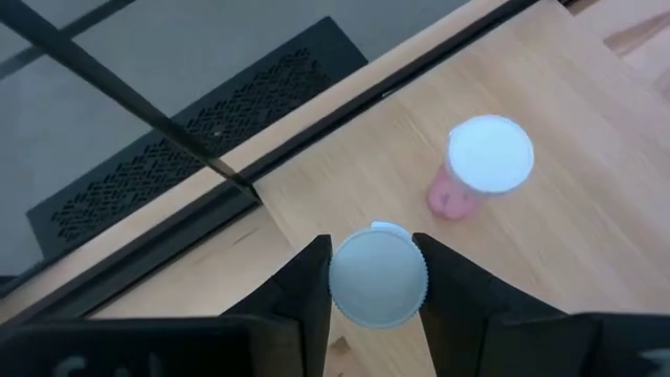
> Planning a pinch grasp on the white cap at 489,156: how wide is it? Reply in plain English.
The span of the white cap at 489,156 from edge to edge is 26 millimeters.
> i need the depth for the white cap at 489,156
Reply in plain English.
From the lens, the white cap at 489,156 is about 105 millimeters away.
